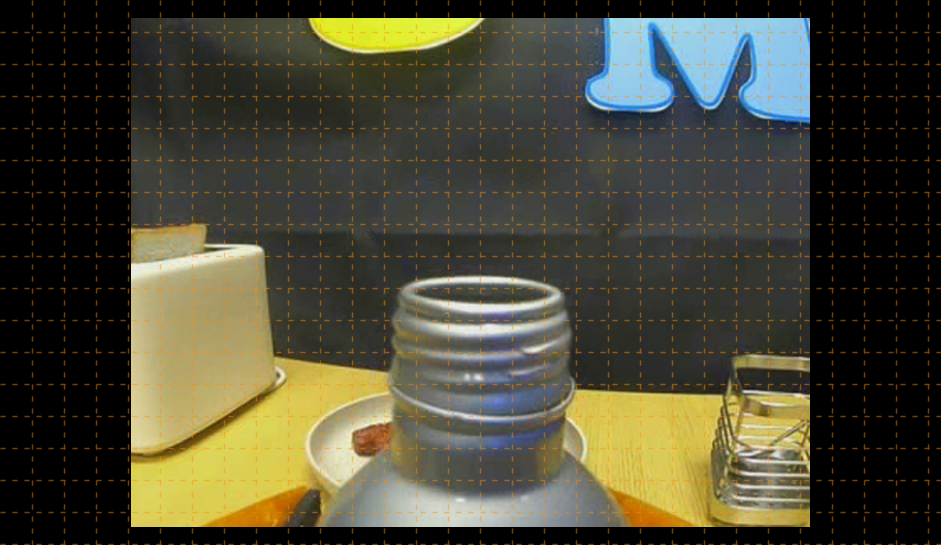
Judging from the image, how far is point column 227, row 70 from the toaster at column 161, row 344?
21.4 in

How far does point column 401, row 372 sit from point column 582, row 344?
21.9 in

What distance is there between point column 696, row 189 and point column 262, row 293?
19.1 in

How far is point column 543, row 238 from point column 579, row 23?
12.2 in

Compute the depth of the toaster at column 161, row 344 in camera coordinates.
14.3 in

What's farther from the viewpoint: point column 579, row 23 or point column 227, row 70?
point column 227, row 70

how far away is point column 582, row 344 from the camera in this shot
24.4 in

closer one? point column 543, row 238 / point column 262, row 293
point column 262, row 293

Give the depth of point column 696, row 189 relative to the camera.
22.7 in

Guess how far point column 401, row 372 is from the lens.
3.5 in

